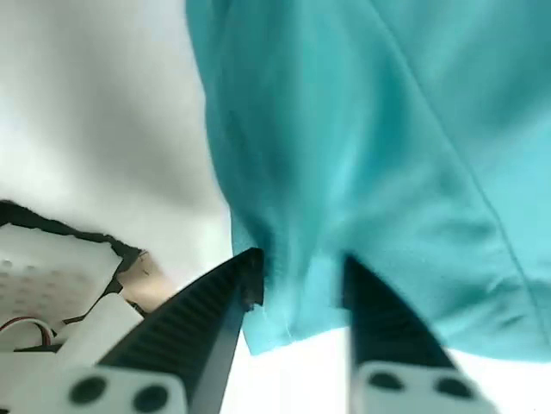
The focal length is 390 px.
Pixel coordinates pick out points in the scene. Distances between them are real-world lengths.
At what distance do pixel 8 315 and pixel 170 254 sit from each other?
82 mm

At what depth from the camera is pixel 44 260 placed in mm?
151

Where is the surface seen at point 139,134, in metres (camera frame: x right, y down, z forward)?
(-0.047, -0.024, 0.126)

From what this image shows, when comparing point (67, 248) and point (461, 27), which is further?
point (67, 248)

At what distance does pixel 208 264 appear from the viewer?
15.0 cm

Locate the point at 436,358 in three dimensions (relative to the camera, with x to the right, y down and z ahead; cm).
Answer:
(3.3, 3.3, 8.4)

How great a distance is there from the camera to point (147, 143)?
0.127m

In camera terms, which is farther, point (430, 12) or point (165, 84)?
point (165, 84)

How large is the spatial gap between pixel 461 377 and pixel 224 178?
0.281 ft

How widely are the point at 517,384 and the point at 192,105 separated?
0.157m

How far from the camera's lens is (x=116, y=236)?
0.502 feet

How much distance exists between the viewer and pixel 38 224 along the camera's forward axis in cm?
15.9

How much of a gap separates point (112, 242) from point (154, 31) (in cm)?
8.5

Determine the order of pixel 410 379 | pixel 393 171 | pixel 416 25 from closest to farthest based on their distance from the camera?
1. pixel 410 379
2. pixel 416 25
3. pixel 393 171

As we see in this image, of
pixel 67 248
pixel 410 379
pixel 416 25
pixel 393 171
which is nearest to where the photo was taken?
pixel 410 379

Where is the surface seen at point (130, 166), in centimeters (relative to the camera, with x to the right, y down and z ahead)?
(-5.3, -1.4, 13.3)

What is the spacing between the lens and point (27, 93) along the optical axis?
127 millimetres

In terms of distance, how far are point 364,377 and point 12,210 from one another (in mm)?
154

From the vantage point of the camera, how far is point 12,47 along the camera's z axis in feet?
0.391

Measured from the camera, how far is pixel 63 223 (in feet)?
0.510

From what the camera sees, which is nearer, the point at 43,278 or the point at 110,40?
the point at 110,40

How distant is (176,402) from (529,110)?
108 mm

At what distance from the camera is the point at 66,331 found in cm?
15.7
